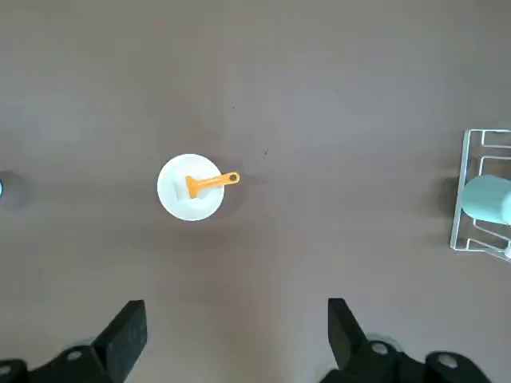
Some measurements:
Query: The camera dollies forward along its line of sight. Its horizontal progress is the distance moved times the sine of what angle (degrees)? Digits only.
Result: 9
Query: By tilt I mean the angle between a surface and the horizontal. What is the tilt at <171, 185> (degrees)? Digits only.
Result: 51
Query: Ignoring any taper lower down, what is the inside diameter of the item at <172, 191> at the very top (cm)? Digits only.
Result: 10.9
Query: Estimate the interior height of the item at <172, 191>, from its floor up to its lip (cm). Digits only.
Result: 3.4
